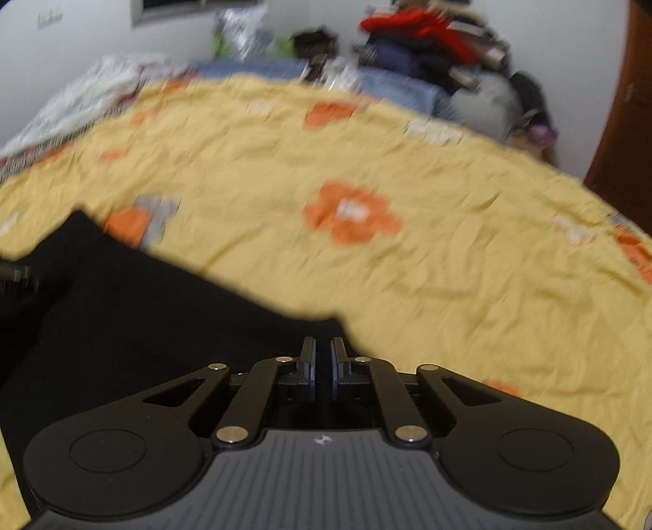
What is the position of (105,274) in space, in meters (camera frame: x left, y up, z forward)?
(0.179, -0.001, 0.206)

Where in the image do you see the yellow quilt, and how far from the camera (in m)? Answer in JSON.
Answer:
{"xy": [448, 244], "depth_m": 0.266}

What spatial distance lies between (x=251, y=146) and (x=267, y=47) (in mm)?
2031

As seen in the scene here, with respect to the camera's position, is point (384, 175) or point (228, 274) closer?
point (228, 274)

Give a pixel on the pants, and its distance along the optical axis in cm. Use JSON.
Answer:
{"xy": [142, 309], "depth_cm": 19.4}

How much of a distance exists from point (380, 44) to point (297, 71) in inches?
37.35

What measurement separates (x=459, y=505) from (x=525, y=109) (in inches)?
81.00

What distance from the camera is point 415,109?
0.73m

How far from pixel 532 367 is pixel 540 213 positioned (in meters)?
0.23

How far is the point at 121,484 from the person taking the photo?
1.37 inches

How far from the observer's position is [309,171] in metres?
0.35

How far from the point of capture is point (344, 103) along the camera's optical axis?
0.55 metres

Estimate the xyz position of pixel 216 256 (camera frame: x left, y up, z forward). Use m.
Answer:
(0.090, 0.015, 0.249)

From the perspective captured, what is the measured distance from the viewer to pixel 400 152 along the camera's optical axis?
0.40 m

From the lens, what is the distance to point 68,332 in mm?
175

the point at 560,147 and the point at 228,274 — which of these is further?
the point at 560,147

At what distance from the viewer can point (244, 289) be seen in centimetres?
22.5

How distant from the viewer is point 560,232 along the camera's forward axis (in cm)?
28.8

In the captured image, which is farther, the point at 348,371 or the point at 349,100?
the point at 349,100
